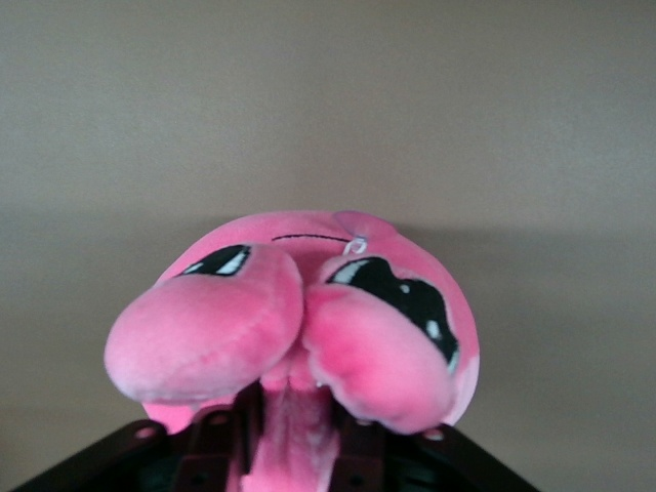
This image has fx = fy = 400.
Operator: does the camera sit more than 400 millimeters from the point at (511, 256)
[A] Yes [B] No
Robot: [B]
Operator: Depth of the point at (529, 205) from the viewer?
[A] 379 millimeters [B] 265 millimeters
Robot: [B]
Operator: What depth would a depth sensor at the camera report for the point at (603, 36)?
[A] 41 millimeters [B] 136 millimeters [C] 247 millimeters [D] 74 millimeters
Robot: [C]
Operator: Tell me the distance between the camera and the point at (276, 422).
[A] 238 millimeters [B] 152 millimeters [C] 373 millimeters [D] 586 millimeters
Robot: [B]
